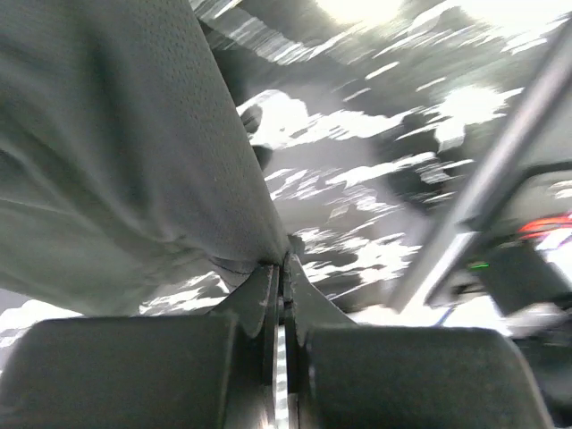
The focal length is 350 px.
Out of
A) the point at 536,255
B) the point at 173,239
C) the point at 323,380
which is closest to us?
the point at 323,380

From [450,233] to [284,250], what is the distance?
19.0 centimetres

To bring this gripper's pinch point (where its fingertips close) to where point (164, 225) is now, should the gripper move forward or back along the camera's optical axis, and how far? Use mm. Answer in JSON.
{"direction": "forward", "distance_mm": 49}

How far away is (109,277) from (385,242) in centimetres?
20.2

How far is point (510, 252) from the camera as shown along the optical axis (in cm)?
29.4

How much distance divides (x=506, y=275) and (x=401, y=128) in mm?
175

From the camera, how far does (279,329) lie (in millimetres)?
93

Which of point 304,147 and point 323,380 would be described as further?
point 304,147

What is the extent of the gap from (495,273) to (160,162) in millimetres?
271

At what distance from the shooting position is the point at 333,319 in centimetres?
8.0

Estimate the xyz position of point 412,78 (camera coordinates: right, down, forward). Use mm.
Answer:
(60, -67, 167)

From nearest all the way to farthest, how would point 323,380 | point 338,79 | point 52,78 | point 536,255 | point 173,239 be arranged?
point 323,380, point 52,78, point 338,79, point 173,239, point 536,255

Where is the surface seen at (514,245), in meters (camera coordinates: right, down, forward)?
(0.199, 0.024, 0.302)

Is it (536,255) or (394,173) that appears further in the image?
(536,255)

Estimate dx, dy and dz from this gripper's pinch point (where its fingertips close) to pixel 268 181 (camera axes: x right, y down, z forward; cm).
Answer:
(-0.9, -4.0, 4.8)

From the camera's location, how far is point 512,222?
296 millimetres

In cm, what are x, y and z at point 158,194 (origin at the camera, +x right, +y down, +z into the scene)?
(-6.7, -1.2, 18.1)

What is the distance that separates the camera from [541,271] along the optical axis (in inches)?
11.06

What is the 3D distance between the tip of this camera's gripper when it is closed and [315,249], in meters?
0.111

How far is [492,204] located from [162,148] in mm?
245

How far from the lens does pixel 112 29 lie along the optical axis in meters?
0.120

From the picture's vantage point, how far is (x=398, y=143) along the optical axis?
198mm

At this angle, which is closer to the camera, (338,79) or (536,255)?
(338,79)

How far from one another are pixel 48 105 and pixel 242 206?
8.8 cm

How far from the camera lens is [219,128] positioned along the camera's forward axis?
0.448ft

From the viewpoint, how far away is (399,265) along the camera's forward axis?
1.009 ft

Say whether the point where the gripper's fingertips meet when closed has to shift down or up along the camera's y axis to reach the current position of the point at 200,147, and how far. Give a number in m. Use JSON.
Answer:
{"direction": "up", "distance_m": 0.048}
